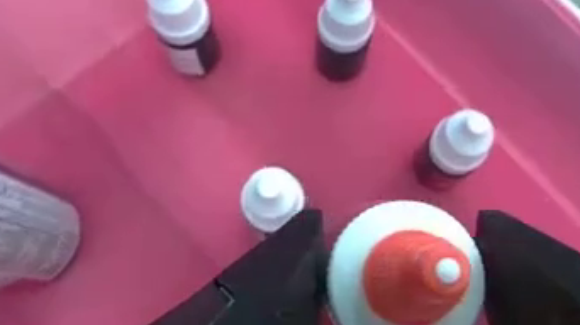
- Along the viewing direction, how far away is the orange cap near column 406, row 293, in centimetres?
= 8.7
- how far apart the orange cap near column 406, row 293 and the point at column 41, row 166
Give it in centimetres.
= 15.2
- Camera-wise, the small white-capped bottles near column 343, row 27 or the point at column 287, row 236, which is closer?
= point at column 287, row 236
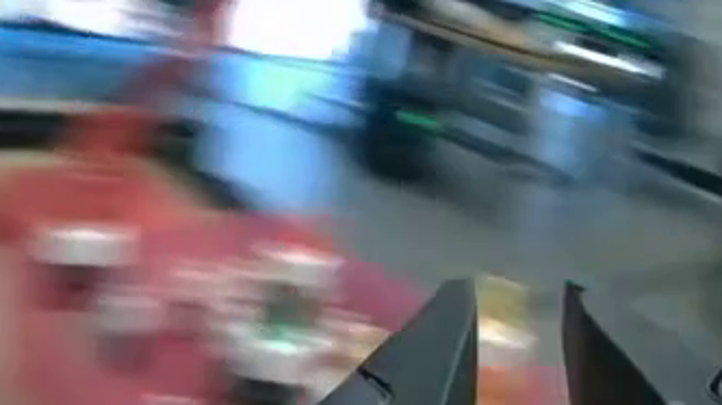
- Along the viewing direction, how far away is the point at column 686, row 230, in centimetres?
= 363.3
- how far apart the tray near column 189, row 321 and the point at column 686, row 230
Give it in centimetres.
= 372.9
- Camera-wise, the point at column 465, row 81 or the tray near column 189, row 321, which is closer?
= tray near column 189, row 321
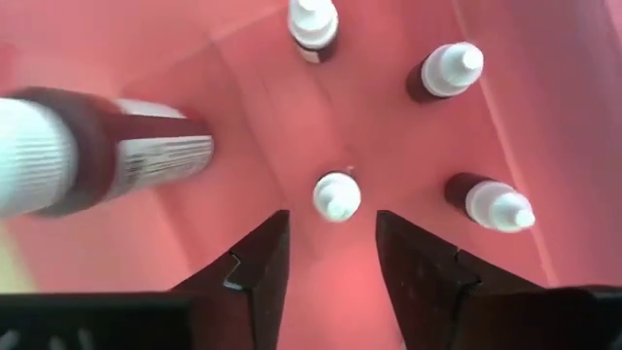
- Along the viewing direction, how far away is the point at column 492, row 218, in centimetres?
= 11.1
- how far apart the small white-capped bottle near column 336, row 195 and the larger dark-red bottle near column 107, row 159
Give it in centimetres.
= 7.1
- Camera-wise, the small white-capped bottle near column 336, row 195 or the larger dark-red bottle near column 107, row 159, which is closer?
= larger dark-red bottle
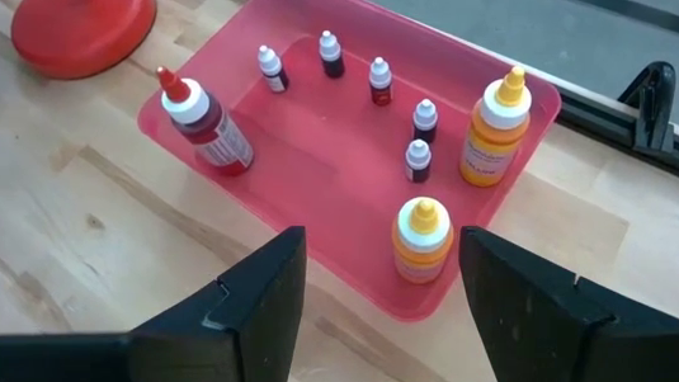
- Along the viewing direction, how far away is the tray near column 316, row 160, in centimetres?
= 34.9
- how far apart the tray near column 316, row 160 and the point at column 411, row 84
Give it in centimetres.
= 10.9
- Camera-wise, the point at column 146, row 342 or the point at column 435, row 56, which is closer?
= point at column 146, row 342
